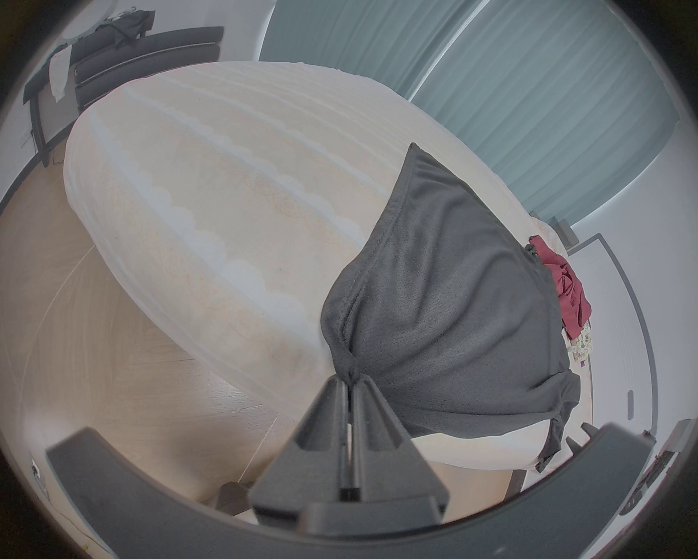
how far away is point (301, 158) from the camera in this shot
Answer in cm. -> About 15.6 centimeters.
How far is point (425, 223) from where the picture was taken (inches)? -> About 7.0 inches.
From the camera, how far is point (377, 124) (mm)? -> About 304 millimeters.
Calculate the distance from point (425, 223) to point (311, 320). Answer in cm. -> About 14.8 centimeters.
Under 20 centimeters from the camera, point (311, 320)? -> Yes.
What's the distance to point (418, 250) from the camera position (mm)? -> About 156 millimeters.
